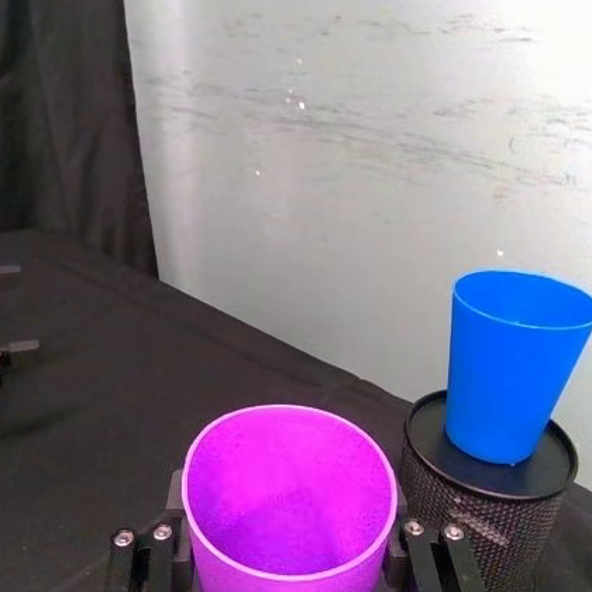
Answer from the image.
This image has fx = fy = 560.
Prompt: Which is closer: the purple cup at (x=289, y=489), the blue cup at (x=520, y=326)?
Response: purple cup

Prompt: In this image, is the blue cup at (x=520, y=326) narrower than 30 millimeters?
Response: Nope.

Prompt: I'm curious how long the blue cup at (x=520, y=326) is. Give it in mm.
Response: 98

